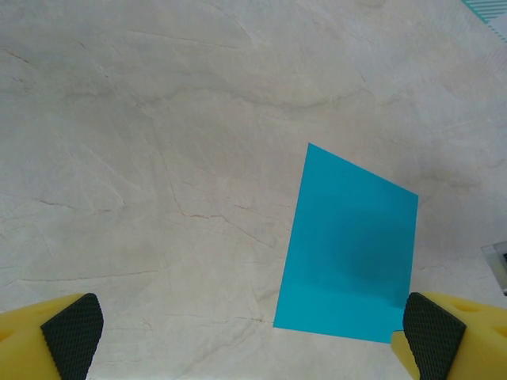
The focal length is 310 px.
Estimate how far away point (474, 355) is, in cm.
6.6
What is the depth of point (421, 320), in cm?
8.4
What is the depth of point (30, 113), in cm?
21.8
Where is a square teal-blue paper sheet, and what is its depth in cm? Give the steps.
Location: (345, 281)
Edge pixels: (336, 335), (367, 171)
Size in the image = √((367 - 336)² + (335 - 171)²) = 167 px
Real size ≈ 18.8 cm
Distance = focal length × real size / size in the image = 310 × 18.8 / 167 = 34.9 cm
